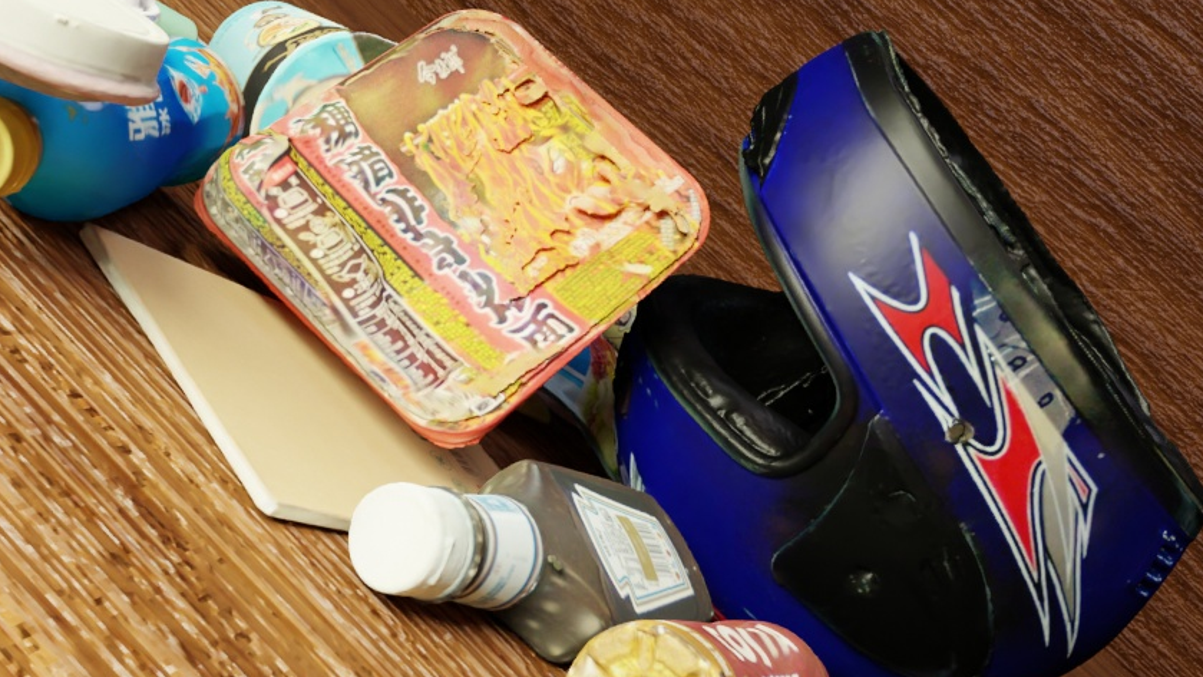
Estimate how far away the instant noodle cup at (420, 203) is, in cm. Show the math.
Endpoints: (325, 82), (586, 349)
Actual size ≈ 16.5 cm
Size in pixels = √((586 - 325)² + (349 - 82)²) = 373 px
Focal length ≈ 1320 px
Depth = focal length × actual size / size in pixels = 1320 × 16.5 / 373 = 58.4 cm
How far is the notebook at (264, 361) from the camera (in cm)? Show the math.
Endpoints: (89, 226), (465, 491)
Actual size ≈ 18.5 cm
Size in pixels = √((465 - 89)² + (491 - 226)²) = 460 px
Depth = focal length × actual size / size in pixels = 1320 × 18.5 / 460 = 53.1 cm
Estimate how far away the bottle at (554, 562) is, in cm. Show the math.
Endpoints: (375, 488), (705, 619)
Actual size ≈ 13.2 cm
Size in pixels = √((705 - 375)² + (619 - 488)²) = 355 px
Depth = focal length × actual size / size in pixels = 1320 × 13.2 / 355 = 49.1 cm
